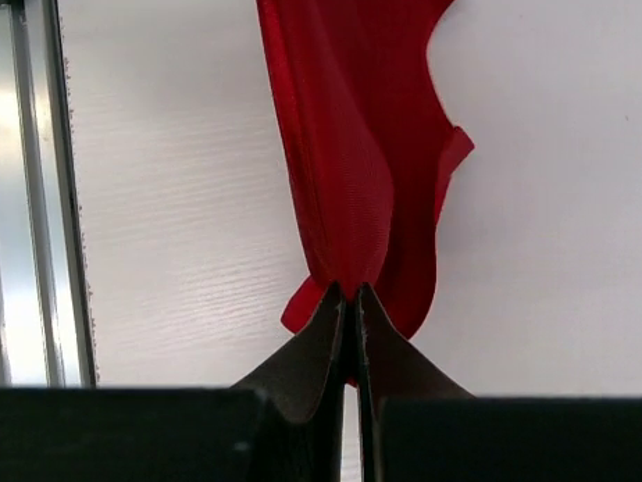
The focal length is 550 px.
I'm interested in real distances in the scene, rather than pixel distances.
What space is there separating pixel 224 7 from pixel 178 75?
0.053m

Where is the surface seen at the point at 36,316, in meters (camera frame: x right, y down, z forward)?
(-0.166, 0.044, 0.330)

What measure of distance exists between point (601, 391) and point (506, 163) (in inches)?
6.15

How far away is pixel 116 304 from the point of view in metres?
0.332

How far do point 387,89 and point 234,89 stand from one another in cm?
9.6

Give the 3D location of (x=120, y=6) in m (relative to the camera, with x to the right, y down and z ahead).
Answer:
(-0.126, -0.148, 0.345)

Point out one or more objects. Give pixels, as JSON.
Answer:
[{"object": "cloth", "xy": [350, 102]}]

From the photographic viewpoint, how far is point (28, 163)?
1.104 ft

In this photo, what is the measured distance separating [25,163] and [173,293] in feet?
0.389

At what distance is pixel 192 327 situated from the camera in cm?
33.1

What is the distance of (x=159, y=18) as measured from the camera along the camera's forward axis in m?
0.345

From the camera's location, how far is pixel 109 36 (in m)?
0.344

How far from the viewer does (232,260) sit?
33.5 centimetres

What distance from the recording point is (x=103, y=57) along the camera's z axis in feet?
1.124

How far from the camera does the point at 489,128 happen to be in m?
0.344
